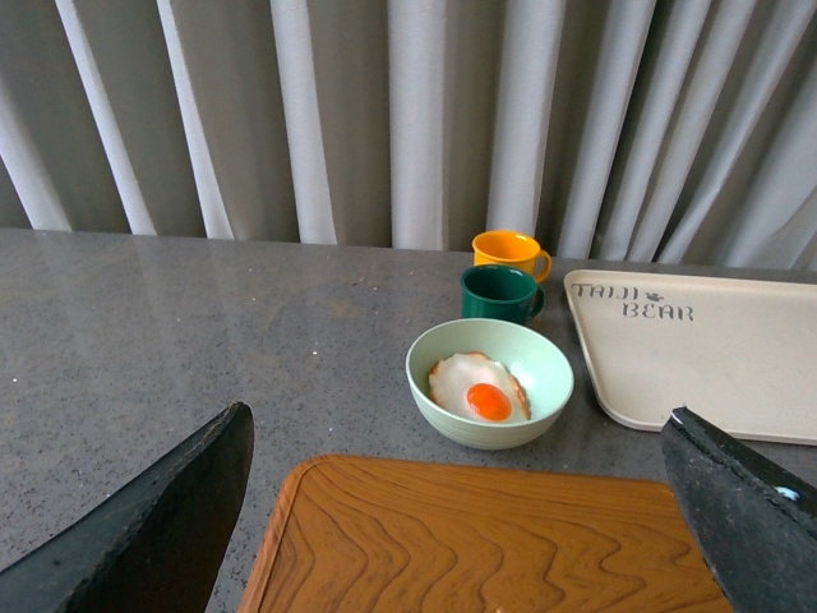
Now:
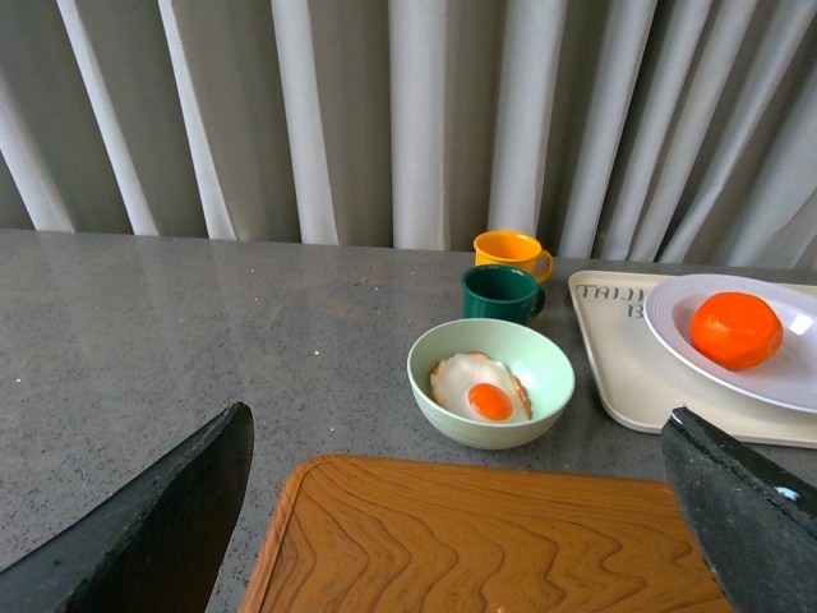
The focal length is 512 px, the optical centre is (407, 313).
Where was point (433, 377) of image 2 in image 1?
[432, 377]
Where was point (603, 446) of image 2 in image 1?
[601, 446]
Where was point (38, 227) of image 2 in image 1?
[36, 227]
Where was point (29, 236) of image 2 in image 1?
[26, 236]
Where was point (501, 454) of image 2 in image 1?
[499, 454]
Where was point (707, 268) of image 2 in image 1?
[705, 268]
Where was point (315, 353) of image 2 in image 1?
[314, 353]
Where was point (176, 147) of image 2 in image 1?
[174, 146]
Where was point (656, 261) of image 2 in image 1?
[654, 261]
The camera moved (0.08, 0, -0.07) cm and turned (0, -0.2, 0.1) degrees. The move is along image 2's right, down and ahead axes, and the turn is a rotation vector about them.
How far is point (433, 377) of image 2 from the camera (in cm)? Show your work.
In image 1: (432, 377)
Lens distortion: small
Corrected for the turn = (432, 377) rotated by (0, 0.2, -0.1) degrees = (434, 377)
Parallax in x = 434 - 433 = 1 px, too small to triangulate
Depth by eye: about 42.0 cm
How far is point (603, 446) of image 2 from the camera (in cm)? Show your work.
In image 1: (601, 446)
Lens distortion: small
Corrected for the turn = (601, 446) rotated by (0, 0.2, -0.1) degrees = (603, 446)
Parallax in x = 603 - 603 = 0 px, too small to triangulate
Depth by eye: about 39.8 cm
